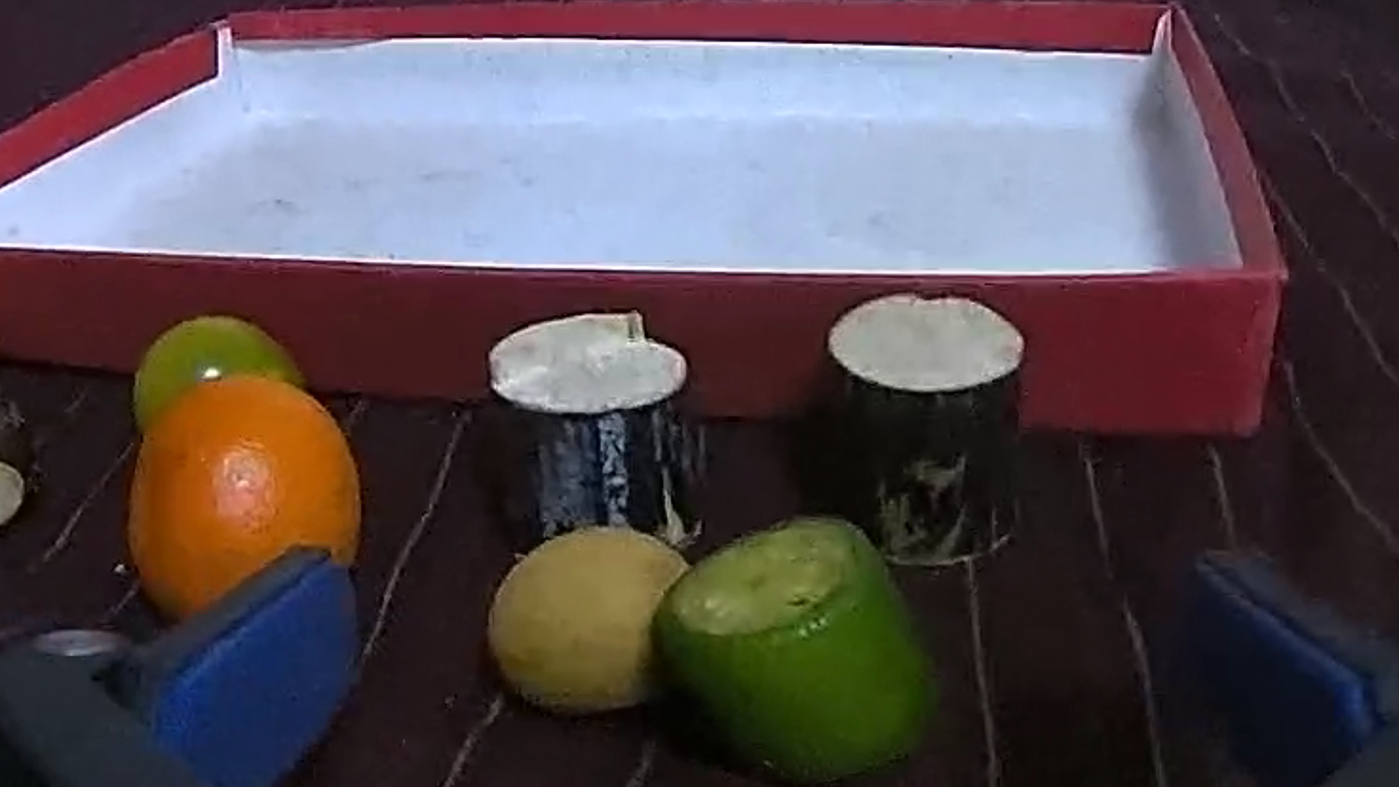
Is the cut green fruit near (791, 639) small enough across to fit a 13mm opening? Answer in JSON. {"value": false}
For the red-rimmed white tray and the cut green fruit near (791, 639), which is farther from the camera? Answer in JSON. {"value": "red-rimmed white tray"}
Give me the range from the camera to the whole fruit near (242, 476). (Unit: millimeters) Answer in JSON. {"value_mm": 198}
